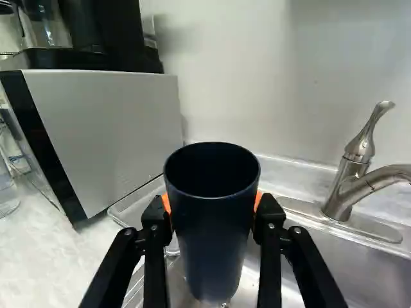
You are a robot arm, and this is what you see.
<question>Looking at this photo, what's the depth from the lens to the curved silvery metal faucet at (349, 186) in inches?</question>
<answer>11.7 inches.</answer>
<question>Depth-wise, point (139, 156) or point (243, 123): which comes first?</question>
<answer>Point (139, 156).</answer>
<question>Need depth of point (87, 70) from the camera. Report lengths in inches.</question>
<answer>11.1 inches.</answer>
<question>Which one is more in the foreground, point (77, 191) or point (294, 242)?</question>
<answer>Point (294, 242).</answer>
